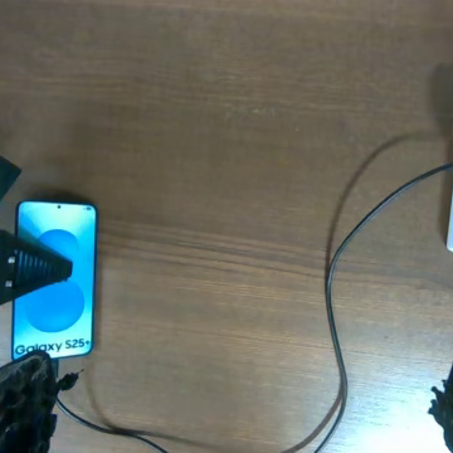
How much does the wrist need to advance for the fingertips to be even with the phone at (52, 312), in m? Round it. 0.27 meters
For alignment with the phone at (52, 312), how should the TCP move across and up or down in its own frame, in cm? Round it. Left: 21 centimeters / down: 18 centimeters
